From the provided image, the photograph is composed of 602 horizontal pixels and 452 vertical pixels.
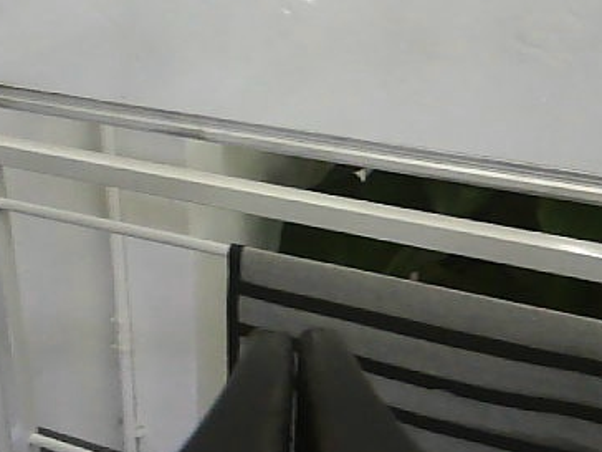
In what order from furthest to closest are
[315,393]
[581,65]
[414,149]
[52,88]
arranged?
[52,88], [414,149], [581,65], [315,393]

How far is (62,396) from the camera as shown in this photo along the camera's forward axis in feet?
4.314

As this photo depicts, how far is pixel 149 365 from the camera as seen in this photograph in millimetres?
1197

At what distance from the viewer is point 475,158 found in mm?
550

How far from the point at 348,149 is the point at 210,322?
0.686 meters

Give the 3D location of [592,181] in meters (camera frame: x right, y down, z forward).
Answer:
(0.188, -0.029, 0.531)

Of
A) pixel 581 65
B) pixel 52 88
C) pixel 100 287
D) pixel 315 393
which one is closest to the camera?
pixel 315 393

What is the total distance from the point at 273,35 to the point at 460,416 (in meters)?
0.310

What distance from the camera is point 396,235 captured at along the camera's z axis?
0.591 m

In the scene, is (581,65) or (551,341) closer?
(581,65)

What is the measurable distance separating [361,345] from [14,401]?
0.395 m

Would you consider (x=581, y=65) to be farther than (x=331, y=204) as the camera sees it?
No

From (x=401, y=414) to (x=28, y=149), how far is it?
0.373m

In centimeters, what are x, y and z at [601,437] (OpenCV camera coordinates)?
(20.9, 14.7, 58.5)

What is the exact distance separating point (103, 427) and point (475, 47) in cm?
99.0

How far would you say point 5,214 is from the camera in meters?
0.745

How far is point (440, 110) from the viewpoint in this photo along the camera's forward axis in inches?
21.38

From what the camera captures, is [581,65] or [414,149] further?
[414,149]

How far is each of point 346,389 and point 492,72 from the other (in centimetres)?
45.4

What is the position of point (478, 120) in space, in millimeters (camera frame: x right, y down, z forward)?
(117, -70, 537)

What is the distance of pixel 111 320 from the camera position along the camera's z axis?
1.198m

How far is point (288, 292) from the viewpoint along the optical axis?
2.097 feet

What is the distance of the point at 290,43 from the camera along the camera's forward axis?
0.562 m
